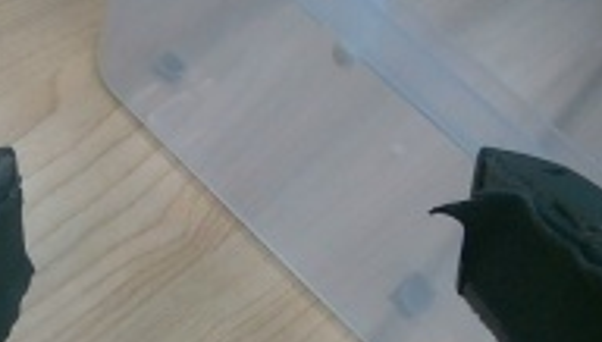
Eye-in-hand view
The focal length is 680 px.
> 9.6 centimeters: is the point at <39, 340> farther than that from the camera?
yes
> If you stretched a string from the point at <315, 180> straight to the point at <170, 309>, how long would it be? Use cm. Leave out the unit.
5.9
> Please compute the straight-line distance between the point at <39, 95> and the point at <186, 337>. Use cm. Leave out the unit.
9.8
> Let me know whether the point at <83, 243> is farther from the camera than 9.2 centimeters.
yes
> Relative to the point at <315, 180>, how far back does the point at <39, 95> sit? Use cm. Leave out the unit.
3.2
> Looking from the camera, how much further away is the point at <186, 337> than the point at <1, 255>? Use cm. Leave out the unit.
11.2
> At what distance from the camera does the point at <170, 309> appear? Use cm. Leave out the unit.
20.3
